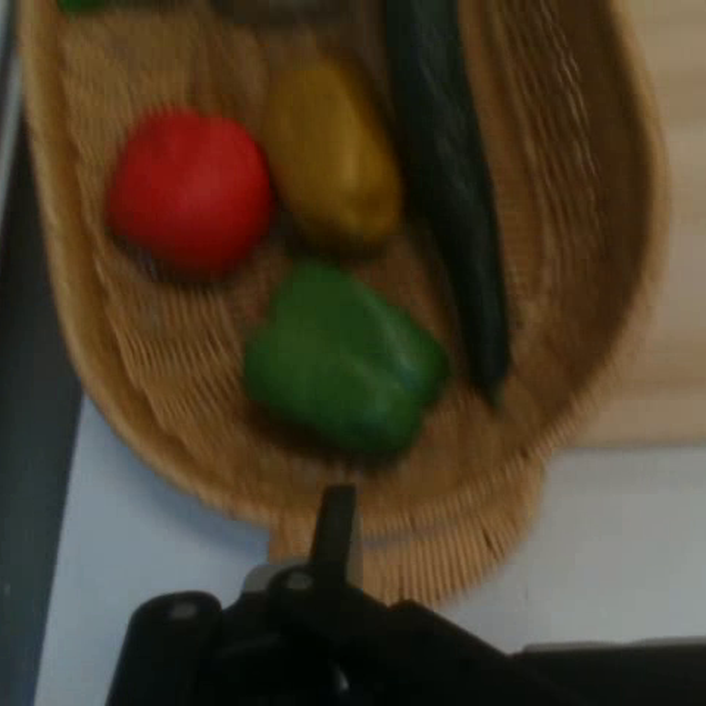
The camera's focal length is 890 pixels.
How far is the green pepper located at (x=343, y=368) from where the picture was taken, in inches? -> 14.7 inches
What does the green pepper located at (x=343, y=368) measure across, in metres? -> 0.082 metres
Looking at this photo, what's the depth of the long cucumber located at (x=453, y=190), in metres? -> 0.385 metres
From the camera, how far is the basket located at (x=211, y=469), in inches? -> 15.9 inches
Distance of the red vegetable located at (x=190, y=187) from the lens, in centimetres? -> 39.5 centimetres
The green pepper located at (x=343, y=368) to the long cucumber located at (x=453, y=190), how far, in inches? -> 3.6 inches
